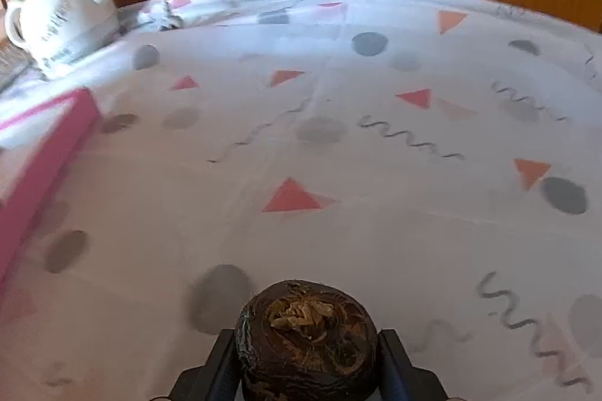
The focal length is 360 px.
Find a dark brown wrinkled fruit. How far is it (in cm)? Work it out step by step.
Pixel: (306, 341)
Endpoints: (238, 358), (376, 338)
Size in the image = √((376 - 238)² + (358 - 338)²) = 139 px
Actual size ≈ 4.2 cm
Depth = focal length × actual size / size in the image = 360 × 4.2 / 139 = 10.9 cm
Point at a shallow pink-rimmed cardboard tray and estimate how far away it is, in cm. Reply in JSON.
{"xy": [18, 157], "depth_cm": 24.5}
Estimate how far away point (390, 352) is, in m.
0.099
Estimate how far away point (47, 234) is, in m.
0.178
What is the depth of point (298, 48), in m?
0.281
